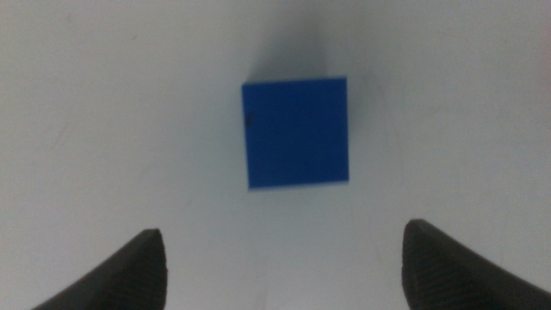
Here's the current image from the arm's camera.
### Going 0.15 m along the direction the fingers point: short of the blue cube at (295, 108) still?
no

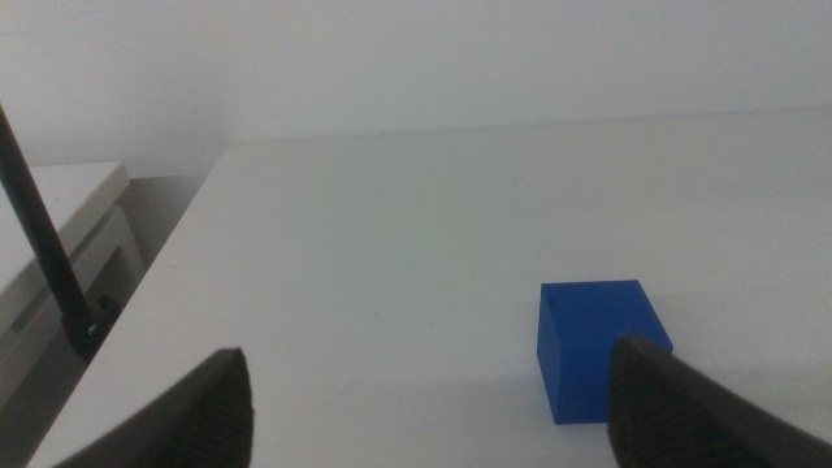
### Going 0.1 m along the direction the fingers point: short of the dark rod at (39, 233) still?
yes

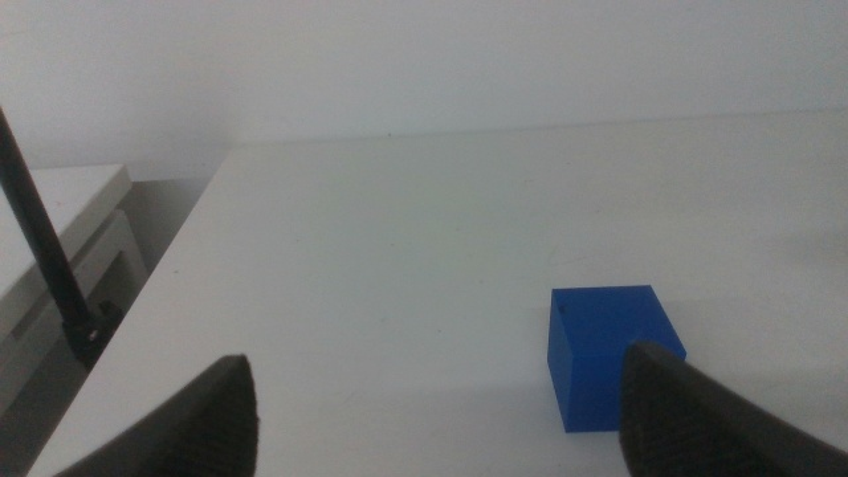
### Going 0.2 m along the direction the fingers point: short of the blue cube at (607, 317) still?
no

